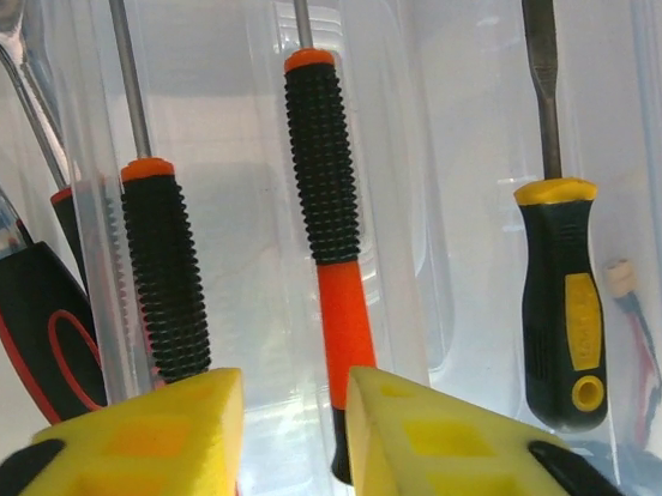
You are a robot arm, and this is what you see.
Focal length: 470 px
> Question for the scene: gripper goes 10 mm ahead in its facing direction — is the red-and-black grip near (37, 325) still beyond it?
Yes
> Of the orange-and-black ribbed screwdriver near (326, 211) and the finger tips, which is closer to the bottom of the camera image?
The finger tips are closer to the bottom edge than the orange-and-black ribbed screwdriver near (326, 211).
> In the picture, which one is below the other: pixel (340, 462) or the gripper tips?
In the picture, pixel (340, 462) is below the gripper tips.
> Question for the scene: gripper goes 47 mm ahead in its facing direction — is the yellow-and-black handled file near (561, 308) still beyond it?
No
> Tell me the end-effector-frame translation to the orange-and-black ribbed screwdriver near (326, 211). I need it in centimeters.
Using the gripper's own axes, the move from the fingertips to the orange-and-black ribbed screwdriver near (326, 211) is 0.7 cm right, 2.8 cm up and 2.4 cm forward.
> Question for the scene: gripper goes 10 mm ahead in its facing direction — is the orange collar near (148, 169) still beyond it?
Yes
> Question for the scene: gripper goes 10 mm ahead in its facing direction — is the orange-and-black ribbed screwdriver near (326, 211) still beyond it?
Yes
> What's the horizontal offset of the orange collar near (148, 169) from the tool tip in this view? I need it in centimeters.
The side offset from the fingertips to the orange collar near (148, 169) works out to 3.0 cm left.
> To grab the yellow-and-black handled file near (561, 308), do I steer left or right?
From the hand's current position, the yellow-and-black handled file near (561, 308) is to the right.
